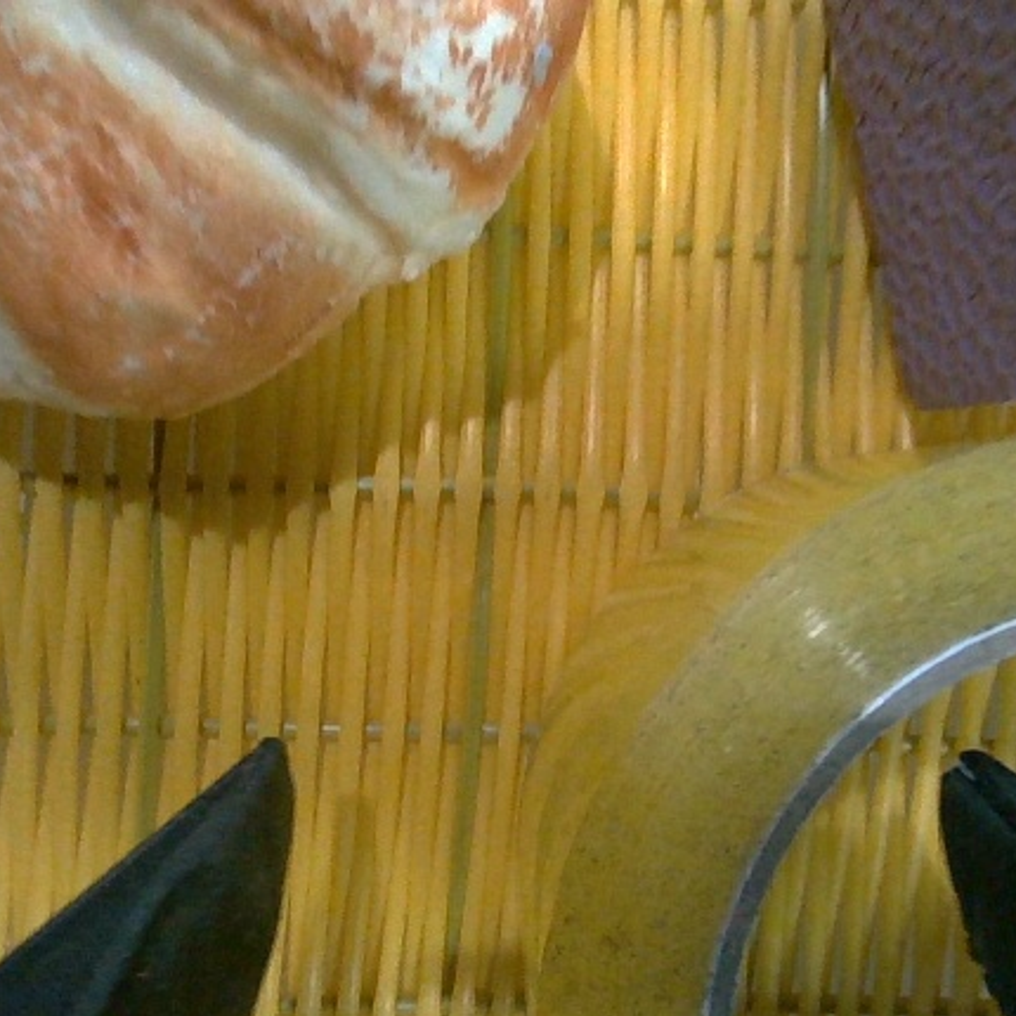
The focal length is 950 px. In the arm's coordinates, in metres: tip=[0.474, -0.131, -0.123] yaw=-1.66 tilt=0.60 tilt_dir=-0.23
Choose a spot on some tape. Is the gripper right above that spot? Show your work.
Tape: at (837, 596)
Spot straight below the gripper: (604, 777)
Gap right in the picture ≈ 0.014 m
Gap up in the picture ≈ 0.018 m
Picture right, in the arm's axes = (cos(yaw), sin(yaw)) = (cos(-1.66), sin(-1.66)) = (-0.089, -0.996)
Picture up, in the arm's axes = (-sin(yaw), cos(yaw)) = (0.996, -0.089)
Move = gap right · picture right + gap up · picture up = 0.014 · (-0.089, -0.996) + 0.018 · (0.996, -0.089) = (0.017, -0.016) m
Target = tip + move = (0.474, -0.131) + (0.017, -0.016) = (0.491, -0.147) m
Length of the move = √(0.017² + (-0.016)²) = 0.023 m
Lined up (within 0.02 m)? 0.023 ≥ 0.02, so no
